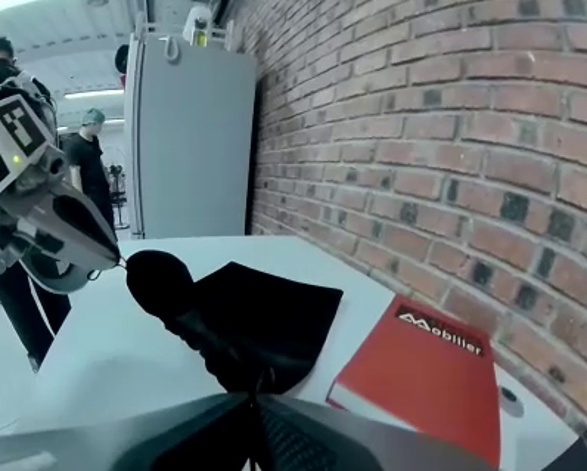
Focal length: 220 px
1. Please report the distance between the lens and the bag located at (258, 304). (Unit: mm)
323 mm.
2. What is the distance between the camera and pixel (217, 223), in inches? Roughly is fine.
41 in.
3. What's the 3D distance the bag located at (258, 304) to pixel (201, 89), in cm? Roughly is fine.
94 cm.
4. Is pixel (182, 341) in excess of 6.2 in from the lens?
Yes.
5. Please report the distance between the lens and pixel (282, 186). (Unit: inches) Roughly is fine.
36 in.
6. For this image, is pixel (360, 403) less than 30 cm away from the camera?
Yes.
